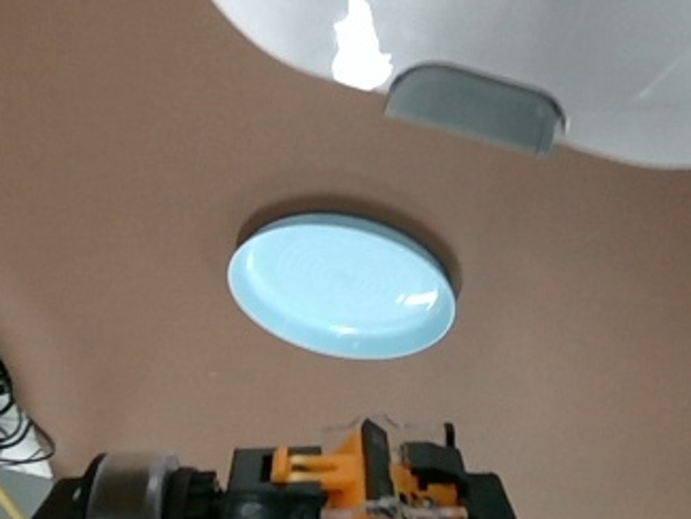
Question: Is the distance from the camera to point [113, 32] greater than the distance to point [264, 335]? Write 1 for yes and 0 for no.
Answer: 0

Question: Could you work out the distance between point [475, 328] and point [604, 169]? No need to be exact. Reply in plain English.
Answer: ~21cm

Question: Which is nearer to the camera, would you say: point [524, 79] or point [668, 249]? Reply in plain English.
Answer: I'd say point [524, 79].

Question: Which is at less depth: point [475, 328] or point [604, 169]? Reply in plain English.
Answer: It looks like point [604, 169] is nearer.

